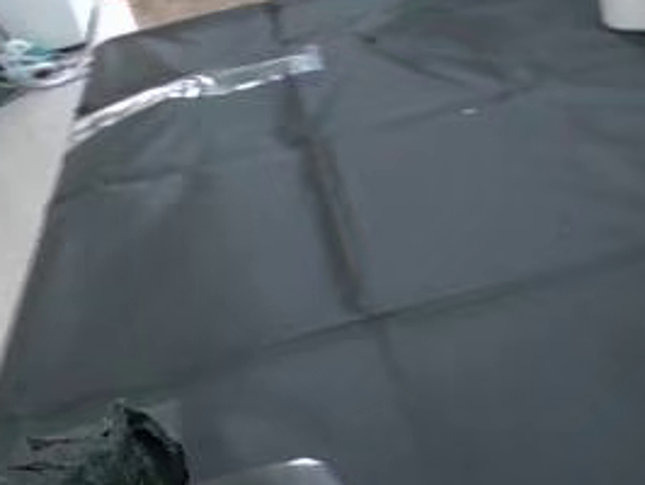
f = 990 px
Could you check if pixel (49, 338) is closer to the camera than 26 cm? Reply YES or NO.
NO.
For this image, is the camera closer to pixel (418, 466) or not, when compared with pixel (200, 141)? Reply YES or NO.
YES.
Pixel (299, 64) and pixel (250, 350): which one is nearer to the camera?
Pixel (250, 350).
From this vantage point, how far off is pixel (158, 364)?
37.9 cm.
